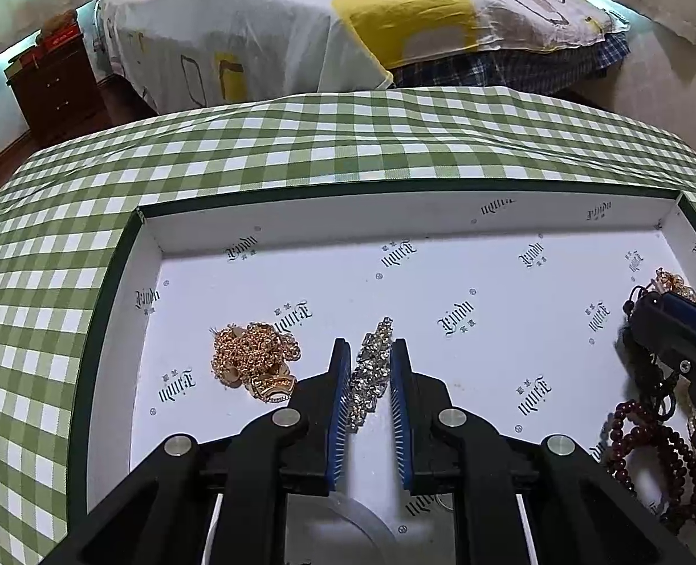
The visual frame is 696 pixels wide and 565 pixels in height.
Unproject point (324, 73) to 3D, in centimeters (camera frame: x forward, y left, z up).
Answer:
(29.5, 2.5, 20.0)

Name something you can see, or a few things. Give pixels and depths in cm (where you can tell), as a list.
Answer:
- green-rimmed tray (404, 186): 14.9 cm
- dark red bead bracelet (651, 438)

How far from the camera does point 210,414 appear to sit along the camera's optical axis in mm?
125

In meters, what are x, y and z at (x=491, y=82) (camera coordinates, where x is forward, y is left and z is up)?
(0.416, -0.205, 0.288)

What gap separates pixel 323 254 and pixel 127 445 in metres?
0.126

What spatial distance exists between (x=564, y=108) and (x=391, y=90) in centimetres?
19.4

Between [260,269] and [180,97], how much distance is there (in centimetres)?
70.2

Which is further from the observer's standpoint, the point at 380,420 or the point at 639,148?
the point at 639,148

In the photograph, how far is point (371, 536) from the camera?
0.097m

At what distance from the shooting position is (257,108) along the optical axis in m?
0.258

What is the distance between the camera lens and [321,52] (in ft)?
0.923

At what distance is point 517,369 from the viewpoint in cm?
13.2

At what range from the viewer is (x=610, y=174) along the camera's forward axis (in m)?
0.195

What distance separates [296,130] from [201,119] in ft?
0.323

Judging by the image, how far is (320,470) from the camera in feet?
0.214

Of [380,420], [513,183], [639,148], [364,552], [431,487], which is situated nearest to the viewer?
[431,487]

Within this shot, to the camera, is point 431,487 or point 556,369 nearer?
point 431,487

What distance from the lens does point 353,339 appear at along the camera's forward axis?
0.142 m
